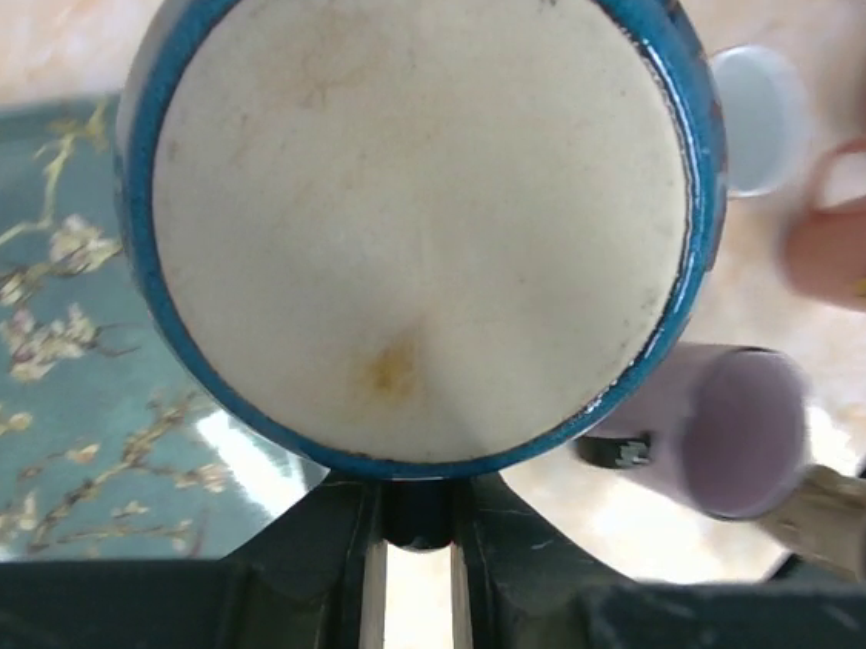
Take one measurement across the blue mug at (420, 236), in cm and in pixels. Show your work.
Real size ~ 7.3 cm
Opposite edges: (123, 236), (719, 236)
Apparent size = 719 - 123 = 596 px
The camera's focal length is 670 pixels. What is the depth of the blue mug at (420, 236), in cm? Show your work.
Depth = focal length * real size / apparent size = 670 * 7.3 / 596 = 8.2 cm
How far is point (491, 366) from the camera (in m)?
0.09
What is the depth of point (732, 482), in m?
0.36
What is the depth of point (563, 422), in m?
0.09
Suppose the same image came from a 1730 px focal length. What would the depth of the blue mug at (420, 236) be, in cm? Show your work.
Depth = focal length * real size / apparent size = 1730 * 7.3 / 596 = 21.2 cm
